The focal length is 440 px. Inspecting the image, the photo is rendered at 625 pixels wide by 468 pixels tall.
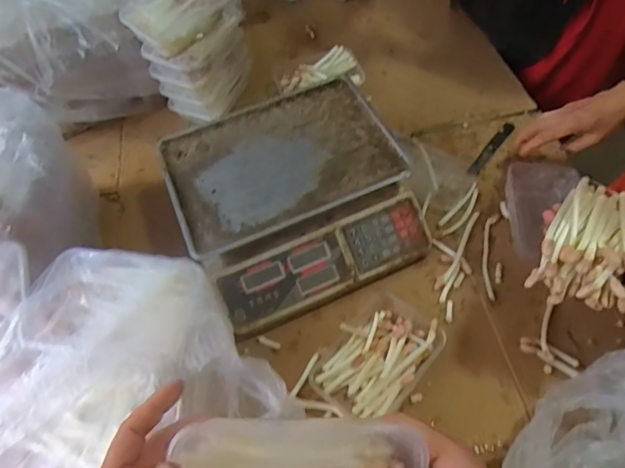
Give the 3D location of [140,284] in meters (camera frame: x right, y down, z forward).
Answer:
(-0.184, 0.055, 0.468)

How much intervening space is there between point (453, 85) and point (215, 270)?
22.30 inches

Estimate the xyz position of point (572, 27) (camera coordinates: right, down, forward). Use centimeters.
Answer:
(44.8, -35.5, 75.0)

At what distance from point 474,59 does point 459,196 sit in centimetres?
33.1

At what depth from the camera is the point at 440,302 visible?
24.94 inches

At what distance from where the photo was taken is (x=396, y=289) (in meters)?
0.642

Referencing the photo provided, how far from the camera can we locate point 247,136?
0.678 m

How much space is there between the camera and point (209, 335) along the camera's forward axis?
0.417 m

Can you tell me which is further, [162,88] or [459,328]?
[162,88]

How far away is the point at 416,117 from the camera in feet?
2.613

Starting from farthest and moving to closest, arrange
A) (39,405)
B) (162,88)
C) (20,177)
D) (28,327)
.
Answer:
(162,88) > (20,177) > (28,327) > (39,405)

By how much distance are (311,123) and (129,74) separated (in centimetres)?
34.3

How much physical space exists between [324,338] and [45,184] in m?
0.406

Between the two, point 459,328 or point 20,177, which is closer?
point 20,177

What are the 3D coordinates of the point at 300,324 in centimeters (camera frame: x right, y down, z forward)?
(-1.8, 13.5, 64.8)

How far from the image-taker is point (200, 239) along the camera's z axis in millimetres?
590

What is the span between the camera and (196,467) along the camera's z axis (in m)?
0.278

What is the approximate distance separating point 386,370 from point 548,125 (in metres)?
0.440

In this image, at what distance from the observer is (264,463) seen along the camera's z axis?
286 millimetres

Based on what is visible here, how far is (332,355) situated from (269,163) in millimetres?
290

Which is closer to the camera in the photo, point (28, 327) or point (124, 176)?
point (28, 327)

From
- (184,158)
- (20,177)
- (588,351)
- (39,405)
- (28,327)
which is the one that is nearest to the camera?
(39,405)

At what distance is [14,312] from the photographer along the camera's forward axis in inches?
17.02
